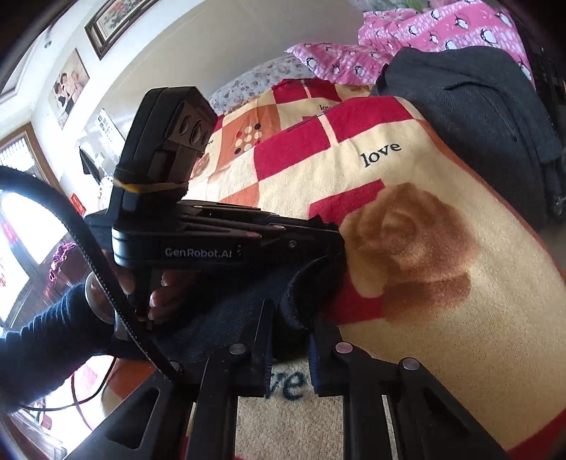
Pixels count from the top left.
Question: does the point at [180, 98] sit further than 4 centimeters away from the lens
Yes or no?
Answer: yes

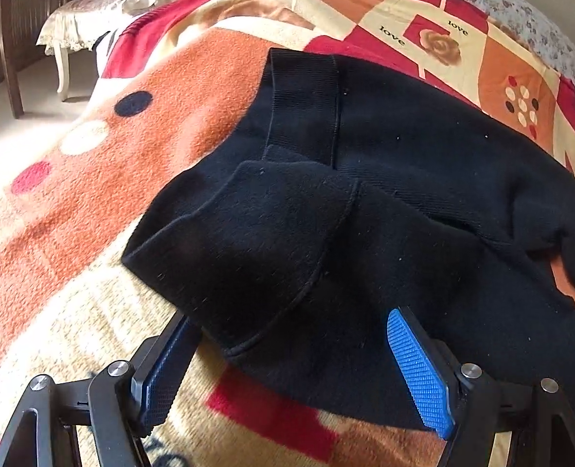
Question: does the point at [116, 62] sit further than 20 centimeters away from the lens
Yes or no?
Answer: yes

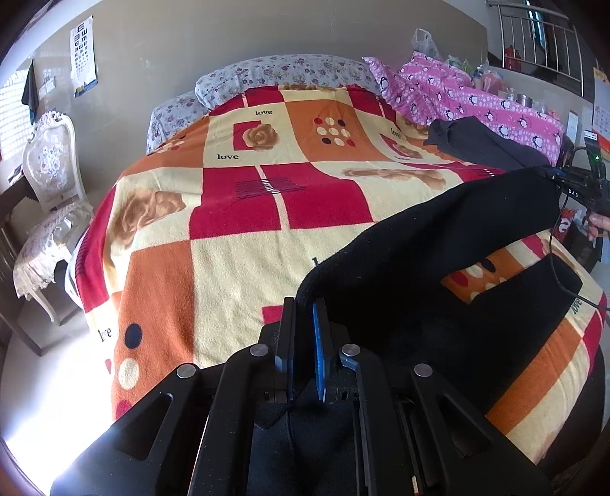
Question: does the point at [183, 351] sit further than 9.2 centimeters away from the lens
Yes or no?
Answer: yes

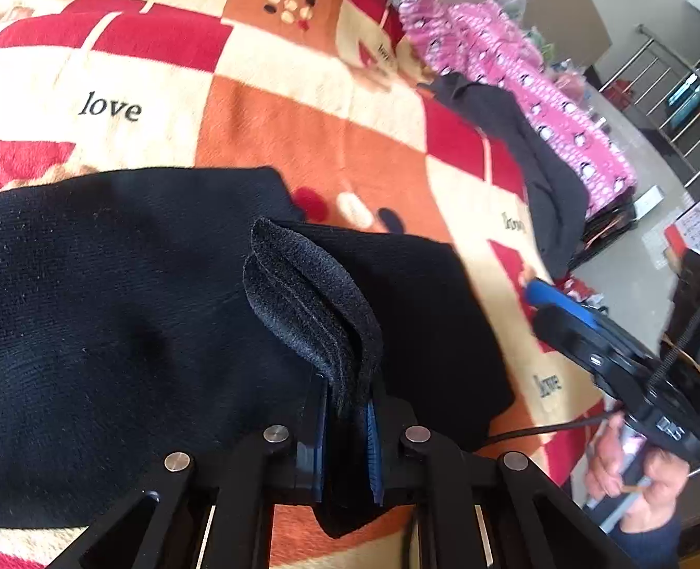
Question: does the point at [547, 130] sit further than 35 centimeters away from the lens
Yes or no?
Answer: yes

